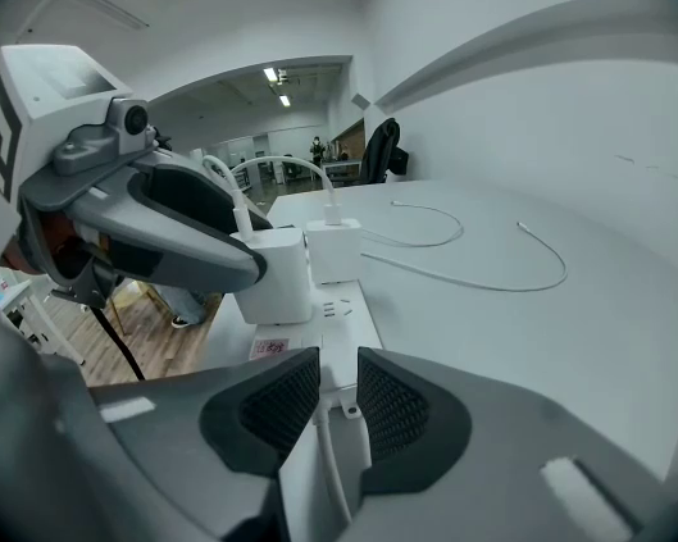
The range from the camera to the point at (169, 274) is 74 mm.
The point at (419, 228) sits 357 mm from the camera.
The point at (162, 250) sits 66 mm from the camera.
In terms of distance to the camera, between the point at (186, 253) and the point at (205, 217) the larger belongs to the point at (205, 217).
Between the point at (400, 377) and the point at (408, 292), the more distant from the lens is the point at (408, 292).
